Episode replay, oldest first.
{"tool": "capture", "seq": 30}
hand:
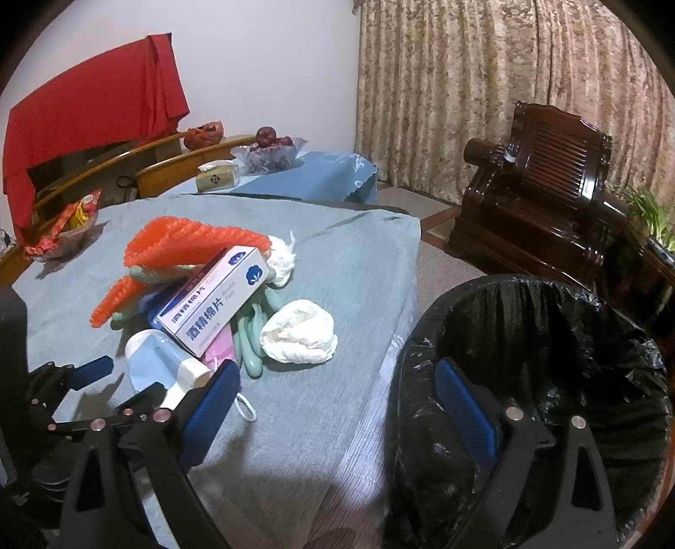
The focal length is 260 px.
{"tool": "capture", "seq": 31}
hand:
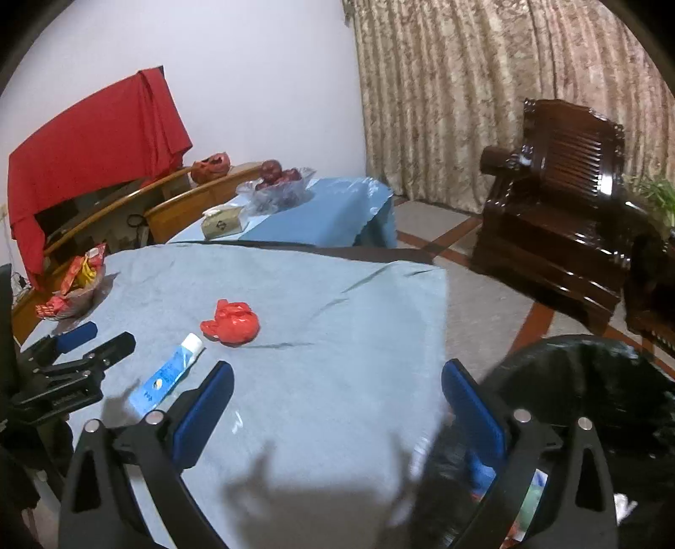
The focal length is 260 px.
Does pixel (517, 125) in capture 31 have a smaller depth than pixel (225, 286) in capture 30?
no
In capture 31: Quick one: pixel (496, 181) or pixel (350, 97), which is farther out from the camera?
pixel (350, 97)
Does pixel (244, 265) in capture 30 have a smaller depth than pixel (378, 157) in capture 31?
yes
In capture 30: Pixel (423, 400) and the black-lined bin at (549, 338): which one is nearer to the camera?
pixel (423, 400)
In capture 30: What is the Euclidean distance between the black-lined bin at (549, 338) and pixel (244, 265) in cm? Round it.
37 centimetres
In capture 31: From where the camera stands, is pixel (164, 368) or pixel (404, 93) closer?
pixel (164, 368)
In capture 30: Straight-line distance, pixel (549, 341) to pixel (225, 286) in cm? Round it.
38 centimetres
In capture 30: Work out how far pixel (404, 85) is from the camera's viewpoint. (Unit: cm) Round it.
168 centimetres
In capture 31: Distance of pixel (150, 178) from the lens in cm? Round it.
99 centimetres
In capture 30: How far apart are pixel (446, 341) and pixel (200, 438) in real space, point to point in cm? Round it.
20 centimetres
